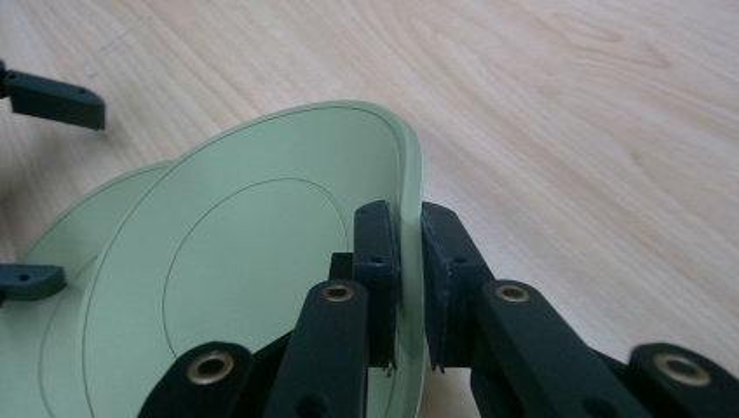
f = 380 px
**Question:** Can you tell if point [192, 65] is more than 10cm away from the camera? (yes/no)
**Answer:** yes

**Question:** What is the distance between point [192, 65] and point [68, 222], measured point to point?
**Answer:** approx. 11.4cm

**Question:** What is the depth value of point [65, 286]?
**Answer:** approx. 16.5cm

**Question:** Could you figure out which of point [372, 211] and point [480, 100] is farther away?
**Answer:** point [480, 100]

